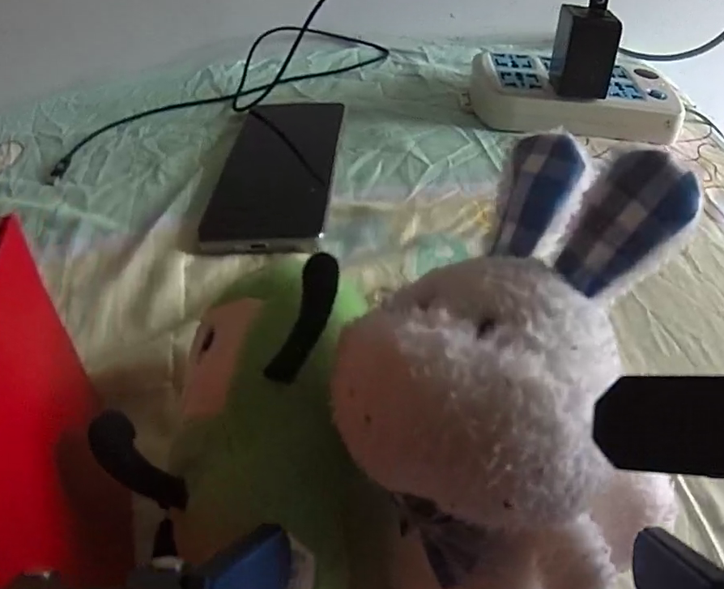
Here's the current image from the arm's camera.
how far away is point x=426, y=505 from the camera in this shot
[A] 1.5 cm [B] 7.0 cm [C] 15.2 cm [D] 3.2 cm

[C] 15.2 cm

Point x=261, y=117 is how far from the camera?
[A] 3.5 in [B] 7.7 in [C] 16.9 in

[C] 16.9 in

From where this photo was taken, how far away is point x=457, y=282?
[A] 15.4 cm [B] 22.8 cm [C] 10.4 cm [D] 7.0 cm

[A] 15.4 cm

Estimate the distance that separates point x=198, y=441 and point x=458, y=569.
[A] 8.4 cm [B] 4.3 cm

[A] 8.4 cm

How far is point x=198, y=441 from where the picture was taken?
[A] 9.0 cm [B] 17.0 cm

[B] 17.0 cm

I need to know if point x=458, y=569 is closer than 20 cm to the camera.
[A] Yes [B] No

[A] Yes

